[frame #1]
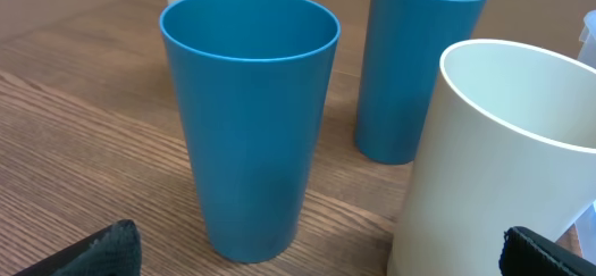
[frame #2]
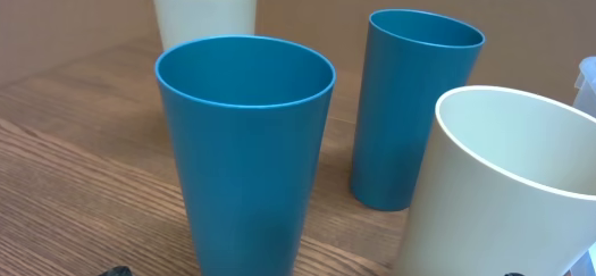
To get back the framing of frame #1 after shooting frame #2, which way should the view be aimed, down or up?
down
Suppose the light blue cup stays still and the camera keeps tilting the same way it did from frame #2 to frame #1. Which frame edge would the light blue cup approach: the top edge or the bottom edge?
the top edge
